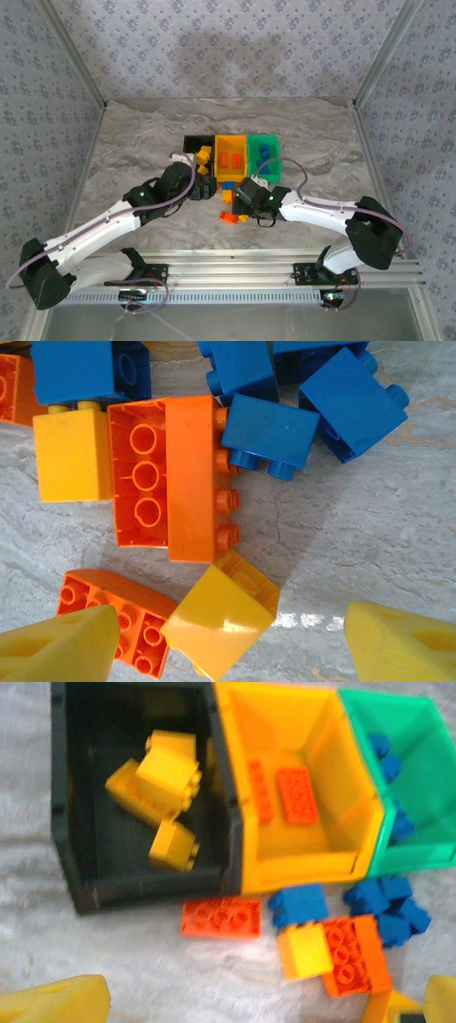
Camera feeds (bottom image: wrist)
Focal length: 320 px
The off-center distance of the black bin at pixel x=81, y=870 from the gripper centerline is 4.8in to the left.
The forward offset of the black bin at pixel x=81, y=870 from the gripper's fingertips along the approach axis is 4.7in.
